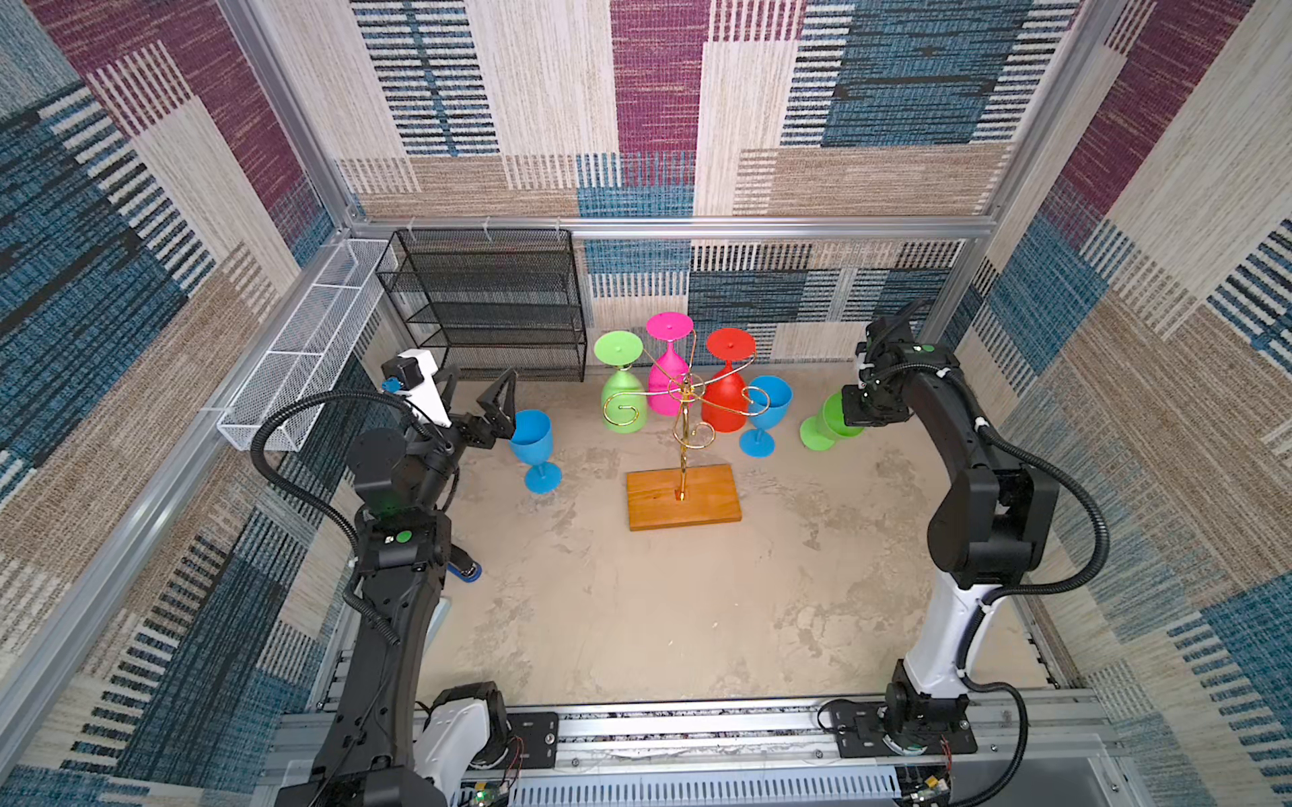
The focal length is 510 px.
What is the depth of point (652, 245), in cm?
101.6
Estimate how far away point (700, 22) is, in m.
0.721
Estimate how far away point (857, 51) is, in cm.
75.8
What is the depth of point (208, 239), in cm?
66.1
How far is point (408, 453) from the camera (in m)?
0.516
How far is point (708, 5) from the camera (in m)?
0.707
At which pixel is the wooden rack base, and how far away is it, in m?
(673, 496), 0.989 m
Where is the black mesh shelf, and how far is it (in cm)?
(476, 298), 110.5 cm
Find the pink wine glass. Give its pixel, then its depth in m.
(670, 383), 0.768 m
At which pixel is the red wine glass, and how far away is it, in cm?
(725, 399), 84.0 cm
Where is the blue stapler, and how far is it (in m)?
(461, 564), 0.875 m
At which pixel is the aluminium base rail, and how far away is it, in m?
(703, 758), 0.740 m
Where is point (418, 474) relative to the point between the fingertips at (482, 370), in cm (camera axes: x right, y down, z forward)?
-2.4, 12.5, -13.4
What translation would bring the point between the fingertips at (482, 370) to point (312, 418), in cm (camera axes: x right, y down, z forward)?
-24.4, 6.5, 2.5
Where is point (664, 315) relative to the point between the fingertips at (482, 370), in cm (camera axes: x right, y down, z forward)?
24.6, -10.4, 15.6
